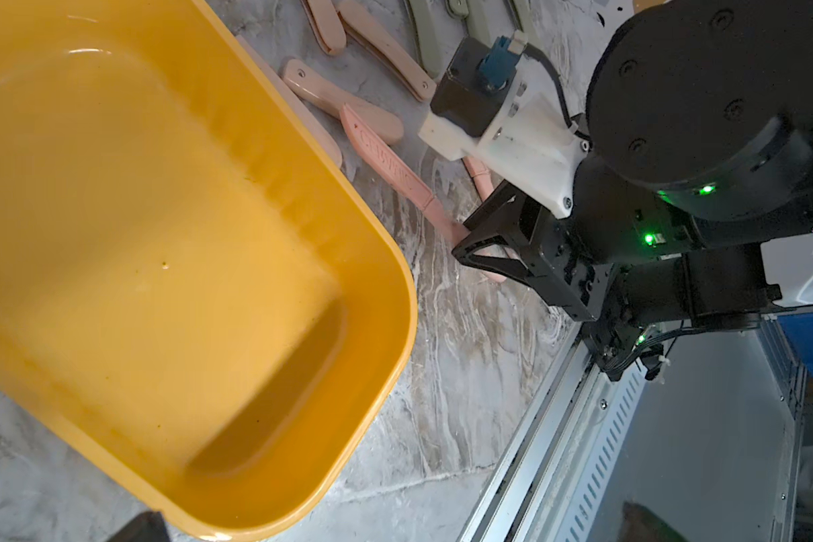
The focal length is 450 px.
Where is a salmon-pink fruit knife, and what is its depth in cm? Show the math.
Position in the image: (386, 169)
Edges: (340, 116), (460, 240)
Span in the image = √((460 − 340)² + (240 − 116)²) = 173 px
Actual span ≈ 11.8 cm
Depth = focal length × actual span / span in the image = 450 × 11.8 / 173 = 30.7 cm
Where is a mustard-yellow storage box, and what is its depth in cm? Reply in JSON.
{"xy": [70, 217], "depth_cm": 22.0}
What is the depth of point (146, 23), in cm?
22.7
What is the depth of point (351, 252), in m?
0.273
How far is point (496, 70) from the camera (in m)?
0.214
